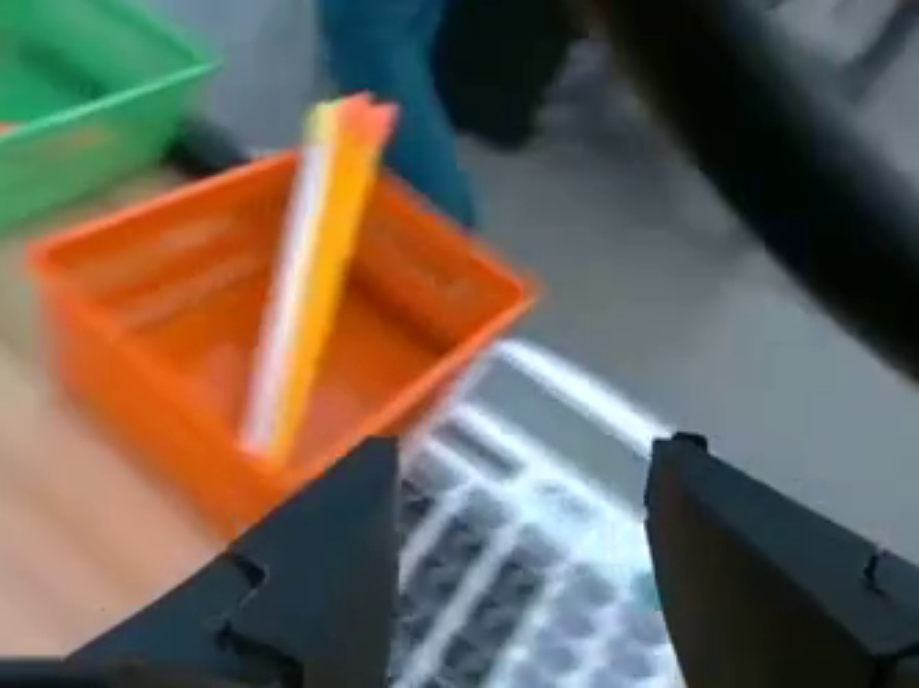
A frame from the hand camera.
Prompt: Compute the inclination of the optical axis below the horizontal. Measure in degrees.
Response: 36

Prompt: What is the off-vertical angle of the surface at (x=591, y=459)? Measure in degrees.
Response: 56

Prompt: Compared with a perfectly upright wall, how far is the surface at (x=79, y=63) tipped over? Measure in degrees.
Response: 7

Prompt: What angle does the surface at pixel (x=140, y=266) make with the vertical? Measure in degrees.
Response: 8

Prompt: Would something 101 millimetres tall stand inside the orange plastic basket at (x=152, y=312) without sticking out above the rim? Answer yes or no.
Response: No

